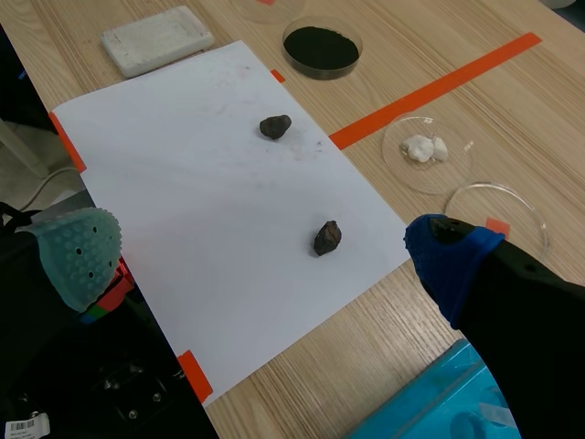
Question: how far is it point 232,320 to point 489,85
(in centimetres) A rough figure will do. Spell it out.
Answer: thirty-eight centimetres

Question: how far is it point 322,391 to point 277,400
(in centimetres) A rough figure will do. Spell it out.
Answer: three centimetres

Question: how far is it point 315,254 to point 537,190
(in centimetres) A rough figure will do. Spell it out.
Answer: twenty-three centimetres

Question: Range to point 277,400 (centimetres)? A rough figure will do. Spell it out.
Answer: twenty-five centimetres

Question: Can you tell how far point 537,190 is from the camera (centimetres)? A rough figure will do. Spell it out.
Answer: thirty-five centimetres

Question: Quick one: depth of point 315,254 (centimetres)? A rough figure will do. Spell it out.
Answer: thirty centimetres

